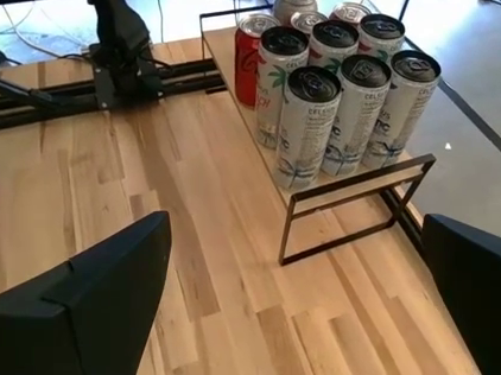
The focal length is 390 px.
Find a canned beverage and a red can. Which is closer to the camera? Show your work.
Canned beverage: at (417, 70), depth ≈ 41.4 cm
Red can: at (255, 23), depth ≈ 51.0 cm
Comparison: 41.4 < 51.0
Closer to the camera: canned beverage
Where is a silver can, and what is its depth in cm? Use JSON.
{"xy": [363, 71], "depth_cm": 40.5}
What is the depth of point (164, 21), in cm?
246.9
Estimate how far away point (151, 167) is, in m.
0.677
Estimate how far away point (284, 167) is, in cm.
45.9
